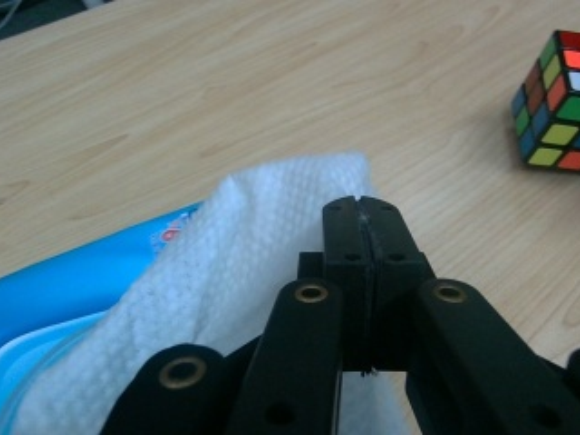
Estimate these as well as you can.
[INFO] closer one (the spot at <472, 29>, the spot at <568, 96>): The spot at <568, 96>
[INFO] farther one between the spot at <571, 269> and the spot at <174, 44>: The spot at <174, 44>
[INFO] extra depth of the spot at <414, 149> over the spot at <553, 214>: 4 cm
